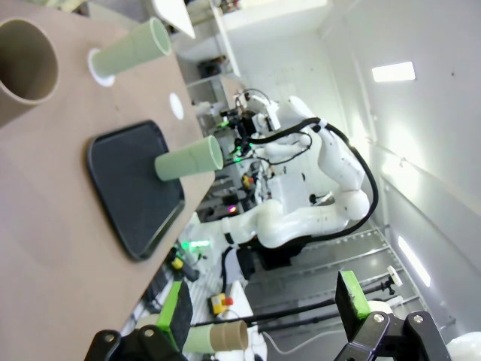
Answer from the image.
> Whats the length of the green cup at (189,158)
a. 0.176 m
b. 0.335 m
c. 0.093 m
a
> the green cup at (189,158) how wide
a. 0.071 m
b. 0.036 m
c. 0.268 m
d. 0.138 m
a
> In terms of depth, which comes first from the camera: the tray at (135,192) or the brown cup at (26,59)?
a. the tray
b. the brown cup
b
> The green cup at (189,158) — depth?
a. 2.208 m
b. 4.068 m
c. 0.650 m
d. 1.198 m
c
